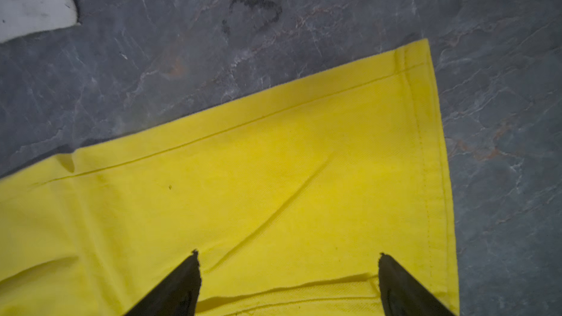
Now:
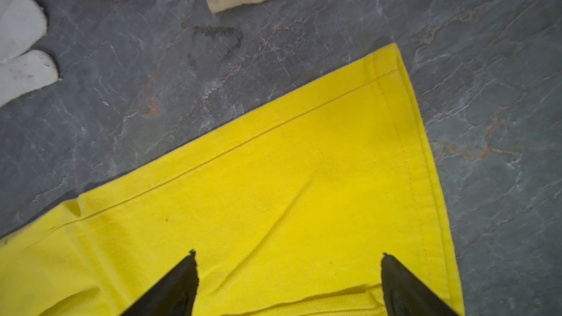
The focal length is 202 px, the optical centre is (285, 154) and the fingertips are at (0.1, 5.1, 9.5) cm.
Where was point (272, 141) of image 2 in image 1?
[295, 117]
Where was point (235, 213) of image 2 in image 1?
[246, 188]
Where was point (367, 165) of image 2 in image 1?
[385, 152]
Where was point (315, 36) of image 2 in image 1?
[352, 23]
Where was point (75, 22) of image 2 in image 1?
out of view
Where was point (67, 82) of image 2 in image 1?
[85, 29]
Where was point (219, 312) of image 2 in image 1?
[211, 293]
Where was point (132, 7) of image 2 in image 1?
out of view
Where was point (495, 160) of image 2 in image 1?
[500, 162]
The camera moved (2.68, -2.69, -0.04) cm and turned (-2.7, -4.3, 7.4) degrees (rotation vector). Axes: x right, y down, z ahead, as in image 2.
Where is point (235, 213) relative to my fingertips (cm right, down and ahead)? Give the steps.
In image 1: (246, 188)
Lens distortion: small
With the camera's turn undone = (246, 188) rotated by (2.7, 4.3, -7.4) degrees = (266, 182)
Shift in x = 266 − 235 = 31 px
Pixels from centre = 266 − 285 = -19 px
Depth = (focal length × move right − pixels from centre × move ahead) ÷ shift = (202 × 2.68 − (-19) × (-0.04)) ÷ 31 = (541.36 − 0.76) ÷ 31 = 540.6 ÷ 31 = 17.4 cm
Right of the camera ≈ -4.3 cm
Down from the camera ≈ 4.7 cm
Offset = (right, down, depth) − fingertips = (-4.3, 4.7, 17.4) − (0.1, 5.1, 9.5) = (-4.4, -0.4, 7.9) cm
Between the fingers? no
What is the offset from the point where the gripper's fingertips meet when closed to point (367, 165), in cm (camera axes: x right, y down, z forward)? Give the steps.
In image 1: (385, 152)
Lens distortion: small
With the camera's turn undone = (385, 152) rotated by (2.7, 4.3, -7.4) degrees = (403, 128)
Shift in y = 128 − 165 = -37 px
Pixels from centre = 128 − 154 = -26 px
Depth = (focal length × move down − pixels from centre × move ahead) ÷ shift = (202 × (-2.69) − (-26) × (-0.04)) ÷ (-37) = (-543.38 − 1.04) ÷ (-37) = -544.42 ÷ (-37) = 14.7 cm
Right of the camera = (x − centre x) × depth ÷ focal length = (367 − 285) × 14.7 ÷ 202 = 6.0 cm
Down from the camera = (y − centre y) × depth ÷ focal length = (165 − 154) × 14.7 ÷ 202 = 0.8 cm
Offset = (right, down, depth) − fingertips = (6.0, 0.8, 14.7) − (0.1, 5.1, 9.5) = (5.9, -4.3, 5.2) cm
Between the fingers? no
